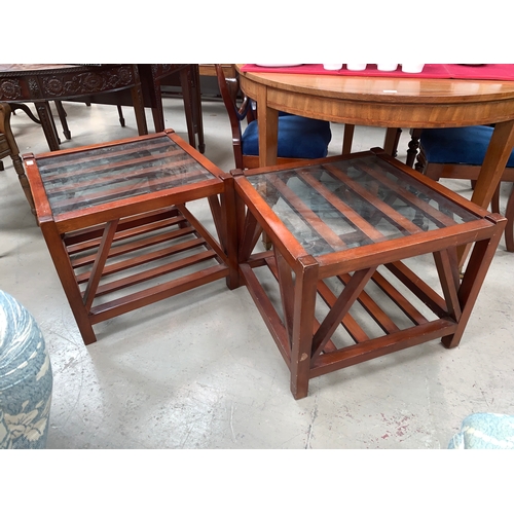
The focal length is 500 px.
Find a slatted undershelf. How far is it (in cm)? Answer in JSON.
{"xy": [362, 317], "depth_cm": 159.7}
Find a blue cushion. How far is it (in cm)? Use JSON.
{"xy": [293, 138], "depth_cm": 176.7}
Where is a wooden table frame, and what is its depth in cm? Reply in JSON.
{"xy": [356, 276], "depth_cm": 122.4}
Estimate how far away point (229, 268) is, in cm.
166.4
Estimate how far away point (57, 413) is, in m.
1.339
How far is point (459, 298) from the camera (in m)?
1.422
